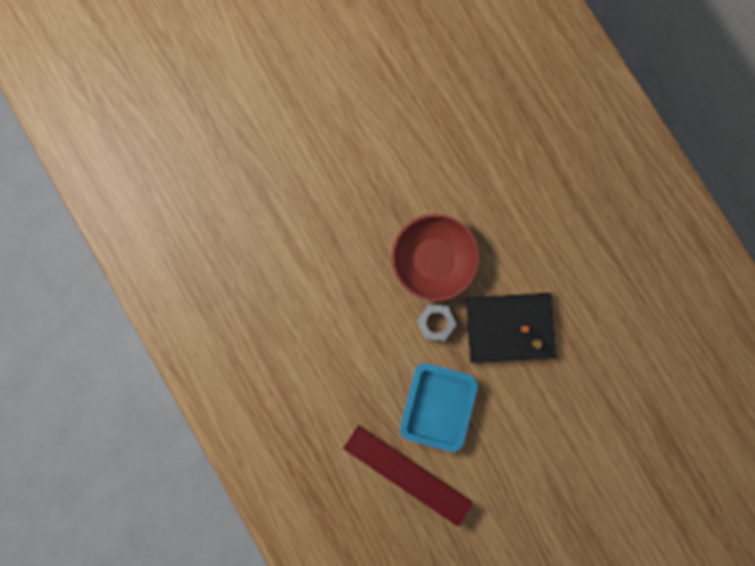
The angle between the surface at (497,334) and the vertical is 90°.
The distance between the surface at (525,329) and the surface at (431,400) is 113 mm.
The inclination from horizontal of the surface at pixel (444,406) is 0°.
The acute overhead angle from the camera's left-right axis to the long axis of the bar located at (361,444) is 34°.
